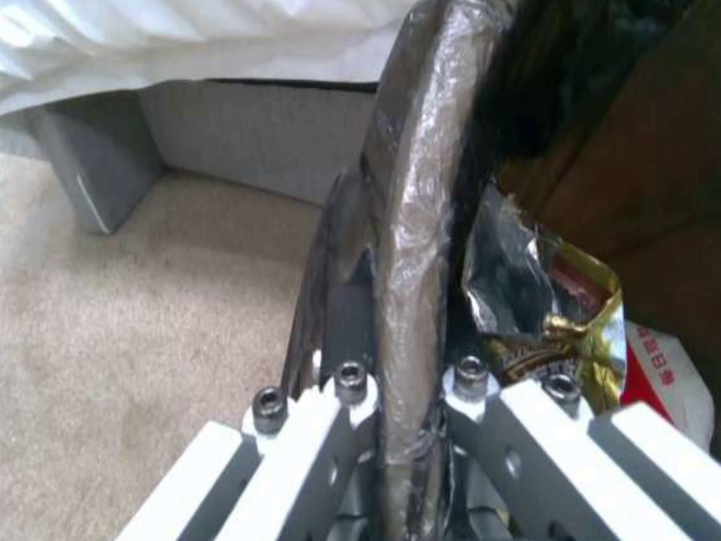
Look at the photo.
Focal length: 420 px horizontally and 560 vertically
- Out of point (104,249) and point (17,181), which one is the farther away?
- Point (17,181)
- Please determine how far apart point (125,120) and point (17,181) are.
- 11.4 inches
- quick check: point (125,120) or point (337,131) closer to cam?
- Point (337,131)
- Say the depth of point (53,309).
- 21.7 inches
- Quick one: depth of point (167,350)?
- 19.8 inches
